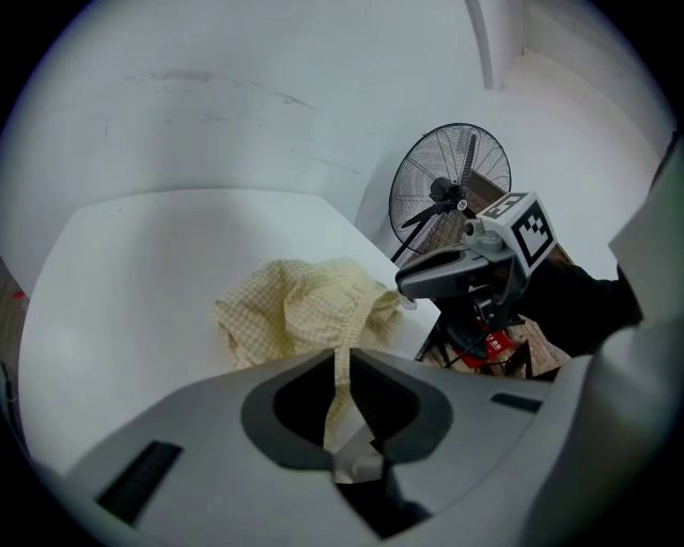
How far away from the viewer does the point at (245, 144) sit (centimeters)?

Approximately 34.0 centimeters.

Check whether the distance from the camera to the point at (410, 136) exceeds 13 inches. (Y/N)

Y.

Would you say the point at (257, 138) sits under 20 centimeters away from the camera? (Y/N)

N.

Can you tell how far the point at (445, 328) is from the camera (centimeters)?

Approximately 101.2 centimeters.

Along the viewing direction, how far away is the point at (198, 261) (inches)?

Approximately 8.7 inches.

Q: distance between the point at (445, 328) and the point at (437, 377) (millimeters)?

Approximately 1235 millimeters.

